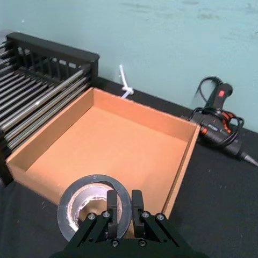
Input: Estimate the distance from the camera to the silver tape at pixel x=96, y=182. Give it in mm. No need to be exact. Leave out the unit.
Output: 184
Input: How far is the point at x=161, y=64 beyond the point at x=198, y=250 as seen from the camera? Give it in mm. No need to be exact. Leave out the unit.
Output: 185
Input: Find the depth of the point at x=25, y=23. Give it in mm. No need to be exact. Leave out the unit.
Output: 524
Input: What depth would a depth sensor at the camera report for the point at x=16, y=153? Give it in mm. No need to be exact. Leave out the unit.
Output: 257
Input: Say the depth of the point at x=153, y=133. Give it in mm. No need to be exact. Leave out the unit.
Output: 368
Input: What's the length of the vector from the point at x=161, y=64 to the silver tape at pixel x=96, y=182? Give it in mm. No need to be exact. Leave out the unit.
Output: 306
